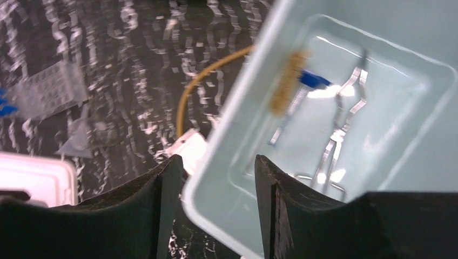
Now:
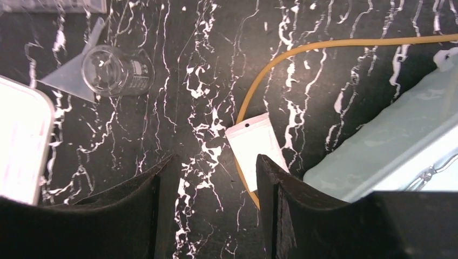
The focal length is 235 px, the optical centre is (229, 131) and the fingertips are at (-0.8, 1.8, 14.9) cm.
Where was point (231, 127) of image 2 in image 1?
[172, 146]
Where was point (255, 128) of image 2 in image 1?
[191, 141]
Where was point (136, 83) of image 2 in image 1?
[113, 135]
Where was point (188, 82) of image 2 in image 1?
[141, 125]
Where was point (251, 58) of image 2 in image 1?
[174, 93]
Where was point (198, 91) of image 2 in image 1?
[149, 129]
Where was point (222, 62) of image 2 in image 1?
[157, 104]
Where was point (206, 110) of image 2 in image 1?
[157, 141]
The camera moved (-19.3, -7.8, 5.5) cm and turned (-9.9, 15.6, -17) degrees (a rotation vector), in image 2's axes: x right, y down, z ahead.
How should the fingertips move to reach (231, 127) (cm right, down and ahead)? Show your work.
In image 1: (172, 146)
Lens distortion: small
With the camera's turn undone = (172, 146) rotated by (9.9, -15.6, 17) degrees = (101, 75)
Disparity in x = 101 − 231 = -130 px
Pixels from centre = 101 − 229 = -128 px
Depth = (focal length × move right − pixels from centre × move ahead) ÷ disparity = (235 × (-19.3) − (-128) × 5.5) ÷ (-130) = (-4535.5 − (-704)) ÷ (-130) = -3831.5 ÷ (-130) = 29.5 cm
Right of the camera = (x − centre x) × depth ÷ focal length = (231 − 229) × 29.5 ÷ 235 = 0.3 cm
Down from the camera = (y − centre y) × depth ÷ focal length = (127 − 131) × 29.5 ÷ 235 = -0.5 cm
From the fingertips = (right, down, depth) − fingertips = (0.3, -0.5, 29.5) − (-0.8, 1.8, 14.9) = (1.1, -2.3, 14.6) cm
Is that point where the fingertips would close? no
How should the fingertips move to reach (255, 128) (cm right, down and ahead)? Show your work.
In image 1: (191, 141)
Lens distortion: small
With the camera's turn undone = (191, 141) rotated by (9.9, -15.6, 17) degrees = (125, 77)
Disparity in x = 125 − 255 = -130 px
Pixels from centre = 125 − 229 = -104 px
Depth = (focal length × move right − pixels from centre × move ahead) ÷ disparity = (235 × (-19.3) − (-104) × 5.5) ÷ (-130) = (-4535.5 − (-572)) ÷ (-130) = -3963.5 ÷ (-130) = 30.5 cm
Right of the camera = (x − centre x) × depth ÷ focal length = (255 − 229) × 30.5 ÷ 235 = 3.4 cm
Down from the camera = (y − centre y) × depth ÷ focal length = (128 − 131) × 30.5 ÷ 235 = -0.4 cm
From the fingertips = (right, down, depth) − fingertips = (3.4, -0.4, 30.5) − (-0.8, 1.8, 14.9) = (4.2, -2.2, 15.6) cm
Is that point where the fingertips would close? no
